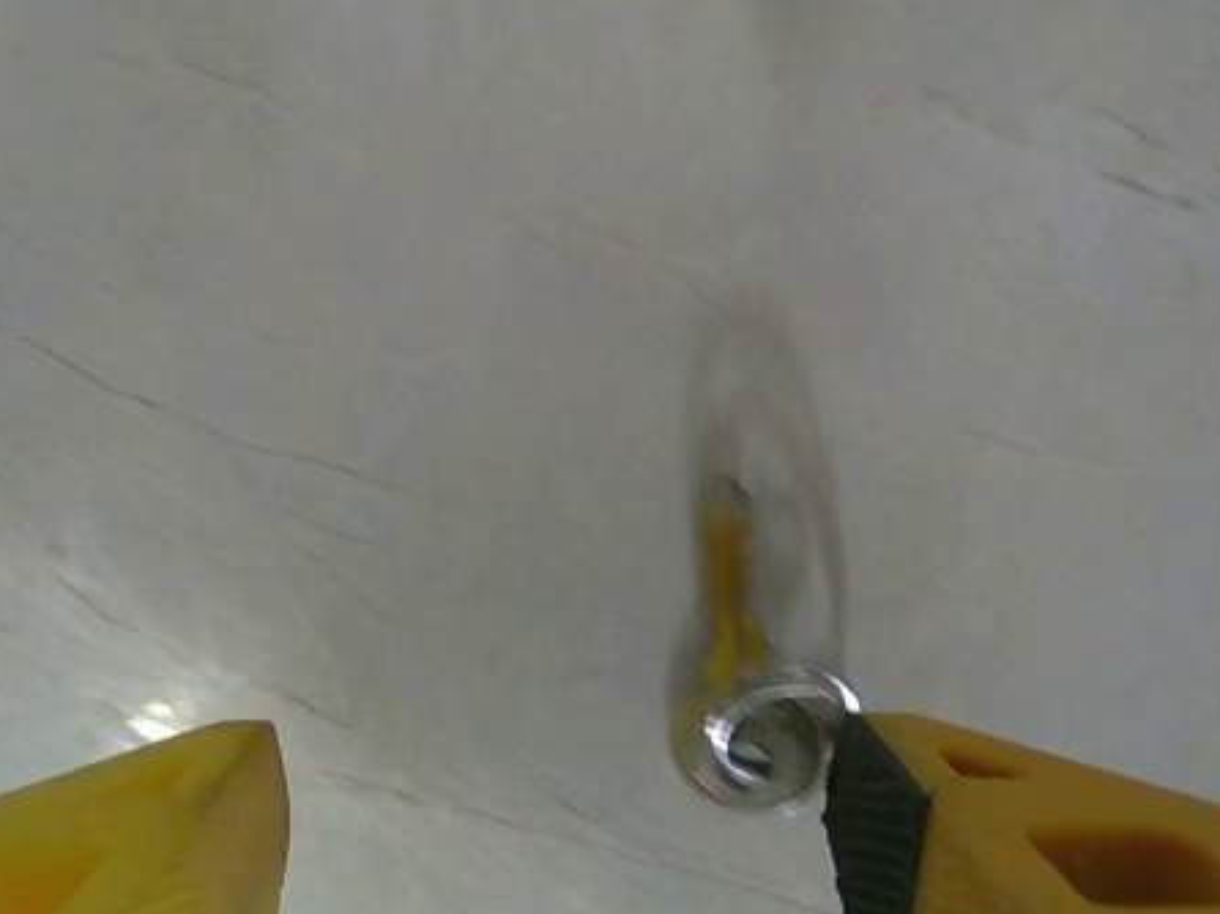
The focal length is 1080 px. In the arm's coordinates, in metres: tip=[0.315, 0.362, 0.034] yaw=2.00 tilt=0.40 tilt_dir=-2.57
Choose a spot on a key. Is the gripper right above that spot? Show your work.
Key: at (745, 644)
Going straight down, the gripper lands at: (569, 696)
Offset right in the picture ≈ 0.018 m
Offset up in the picture ≈ 0.006 m
Picture right, in the arm's axes = (cos(yaw), sin(yaw)) = (cos(2.00), sin(2.00)) = (-0.416, 0.909)
Picture up, in the arm's axes = (-sin(yaw), cos(yaw)) = (-0.909, -0.416)
Move = offset right × picture right + offset up × picture up = 0.018 × (-0.416, 0.909) + 0.006 × (-0.909, -0.416) = (-0.013, 0.014) m
New position = tip + move = (0.315, 0.362) + (-0.013, 0.014) = (0.302, 0.376) m
Distance to move = √((-0.013)² + 0.014²) = 0.019 m
Lined up (within 0.02 m)? 0.019 < 0.02, so yes
